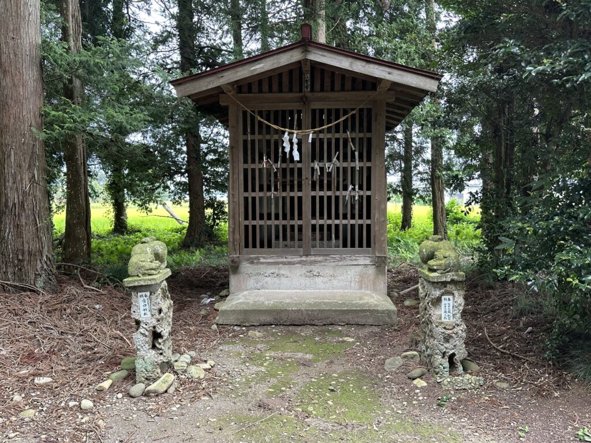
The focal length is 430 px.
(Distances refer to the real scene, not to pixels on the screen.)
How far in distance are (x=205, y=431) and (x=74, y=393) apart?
149 centimetres

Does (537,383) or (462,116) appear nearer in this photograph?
(537,383)

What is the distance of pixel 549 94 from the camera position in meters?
5.15

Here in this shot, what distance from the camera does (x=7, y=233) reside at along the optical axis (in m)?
6.01

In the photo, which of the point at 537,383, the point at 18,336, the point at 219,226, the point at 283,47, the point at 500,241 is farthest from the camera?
the point at 219,226

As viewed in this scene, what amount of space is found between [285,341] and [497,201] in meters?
4.39

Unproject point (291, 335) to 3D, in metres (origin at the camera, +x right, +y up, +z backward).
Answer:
(-0.05, -1.54, -5.72)

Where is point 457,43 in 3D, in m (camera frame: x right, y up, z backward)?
(2.30, 2.52, -6.02)

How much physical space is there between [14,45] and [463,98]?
7.19m

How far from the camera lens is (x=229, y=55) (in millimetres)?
11703

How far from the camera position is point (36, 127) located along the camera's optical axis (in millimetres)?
6137

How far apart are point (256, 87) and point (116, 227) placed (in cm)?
1231

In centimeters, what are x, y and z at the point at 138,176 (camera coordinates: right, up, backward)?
(-394, 114, -1066)

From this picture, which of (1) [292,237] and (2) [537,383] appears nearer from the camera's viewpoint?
(2) [537,383]

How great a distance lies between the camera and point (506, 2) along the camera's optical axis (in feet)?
16.7

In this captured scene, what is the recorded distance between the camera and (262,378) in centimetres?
443

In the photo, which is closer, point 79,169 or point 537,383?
point 537,383

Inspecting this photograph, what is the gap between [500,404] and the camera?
3756 mm

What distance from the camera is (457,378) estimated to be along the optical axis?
4113 mm

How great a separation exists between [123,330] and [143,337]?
1.76 m

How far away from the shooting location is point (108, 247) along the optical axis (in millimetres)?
13227

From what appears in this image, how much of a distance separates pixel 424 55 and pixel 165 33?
6867mm

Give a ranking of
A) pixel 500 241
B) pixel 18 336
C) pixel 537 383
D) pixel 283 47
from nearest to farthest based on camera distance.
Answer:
pixel 537 383
pixel 18 336
pixel 283 47
pixel 500 241
